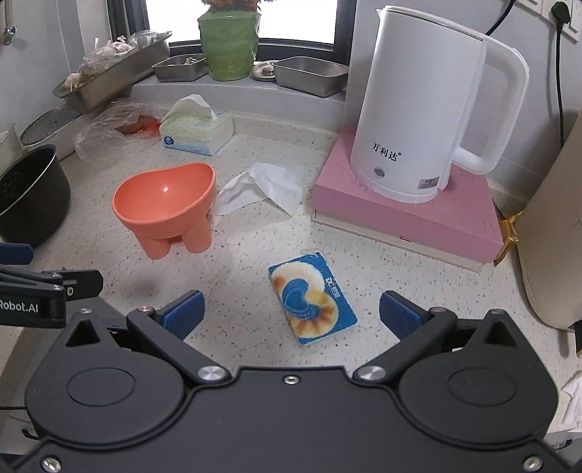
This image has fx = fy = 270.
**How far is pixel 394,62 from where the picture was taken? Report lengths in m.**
0.236

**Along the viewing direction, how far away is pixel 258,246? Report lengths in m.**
0.364

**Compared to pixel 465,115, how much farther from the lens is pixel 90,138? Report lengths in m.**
0.203

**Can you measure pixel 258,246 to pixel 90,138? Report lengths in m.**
0.464

